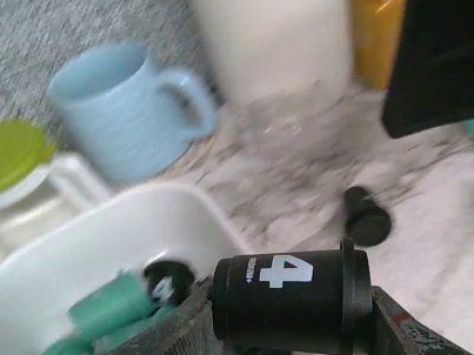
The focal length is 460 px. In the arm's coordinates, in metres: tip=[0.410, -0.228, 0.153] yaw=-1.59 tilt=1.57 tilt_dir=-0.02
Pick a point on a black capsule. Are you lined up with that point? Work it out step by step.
Black capsule: pixel (279, 297)
Where the gripper would land, going straight down: (282, 293)
Error right in the picture ≈ 0.002 m
Error up in the picture ≈ -0.012 m
Picture right, in the arm's axes = (cos(yaw), sin(yaw)) = (cos(-1.59), sin(-1.59)) = (-0.019, -1.000)
Picture up, in the arm's axes = (-sin(yaw), cos(yaw)) = (1.000, -0.019)
Move = error right * picture right + error up * picture up = 0.002 * (-0.019, -1.000) + (-0.012) * (1.000, -0.019) = (-0.012, -0.002) m
New position = tip + move = (0.410, -0.228) + (-0.012, -0.002) = (0.398, -0.230) m
Length of the move = sqrt((-0.012)^2 + (-0.002)^2) = 0.012 m
Lined up (within 0.02 m)? 0.012 < 0.02, so yes
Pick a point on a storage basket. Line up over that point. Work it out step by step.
Storage basket: pixel (38, 289)
Where the gripper would land, going straight down: (282, 293)
Error right in the picture ≈ -0.191 m
Error up in the picture ≈ 0.089 m
Picture right, in the arm's axes = (cos(yaw), sin(yaw)) = (cos(-1.59), sin(-1.59)) = (-0.019, -1.000)
Picture up, in the arm's axes = (-sin(yaw), cos(yaw)) = (1.000, -0.019)
Move = error right * picture right + error up * picture up = -0.191 * (-0.019, -1.000) + 0.089 * (1.000, -0.019) = (0.093, 0.189) m
New position = tip + move = (0.410, -0.228) + (0.093, 0.189) = (0.503, -0.039) m
Length of the move = sqrt(0.093^2 + 0.189^2) = 0.211 m
Lined up already (within 0.02 m)? 0.211 >= 0.02, so no
